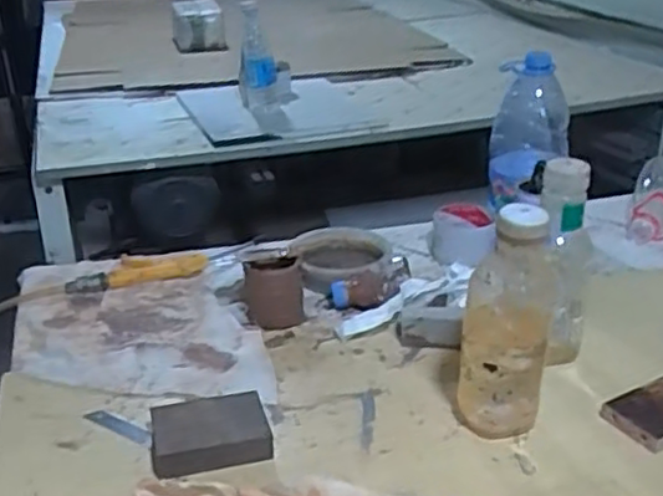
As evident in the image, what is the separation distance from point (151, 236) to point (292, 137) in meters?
0.353

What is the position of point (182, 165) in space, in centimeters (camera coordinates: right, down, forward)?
(-26.7, -14.6, 143.3)

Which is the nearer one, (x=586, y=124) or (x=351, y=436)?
(x=351, y=436)

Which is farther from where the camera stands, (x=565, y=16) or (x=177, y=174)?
(x=565, y=16)

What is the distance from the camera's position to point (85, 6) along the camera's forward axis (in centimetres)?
263.3

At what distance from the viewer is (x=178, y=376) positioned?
79.7 cm

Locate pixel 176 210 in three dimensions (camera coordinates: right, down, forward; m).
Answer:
(-0.299, -0.071, 1.537)

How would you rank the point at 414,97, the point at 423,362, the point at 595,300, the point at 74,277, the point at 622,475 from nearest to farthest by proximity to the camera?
the point at 622,475 → the point at 423,362 → the point at 595,300 → the point at 74,277 → the point at 414,97

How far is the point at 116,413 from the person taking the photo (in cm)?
74.7

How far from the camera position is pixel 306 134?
4.931 ft

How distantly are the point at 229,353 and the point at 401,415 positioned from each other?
0.662ft

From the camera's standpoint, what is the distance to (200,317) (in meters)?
0.901

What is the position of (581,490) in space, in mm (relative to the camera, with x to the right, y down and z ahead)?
(200, 195, 657)

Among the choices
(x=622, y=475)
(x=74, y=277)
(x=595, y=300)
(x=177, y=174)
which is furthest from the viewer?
(x=177, y=174)

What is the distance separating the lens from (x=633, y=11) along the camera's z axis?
6.012 ft

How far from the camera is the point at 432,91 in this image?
1.686 m

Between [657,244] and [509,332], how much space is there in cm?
49.1

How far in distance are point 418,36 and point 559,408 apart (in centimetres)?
169.0

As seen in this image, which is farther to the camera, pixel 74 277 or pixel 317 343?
pixel 74 277

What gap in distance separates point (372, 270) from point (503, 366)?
30.8 centimetres

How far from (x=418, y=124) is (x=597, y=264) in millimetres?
625

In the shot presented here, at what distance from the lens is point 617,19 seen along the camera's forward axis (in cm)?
187.2

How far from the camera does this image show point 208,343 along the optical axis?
33.52 inches
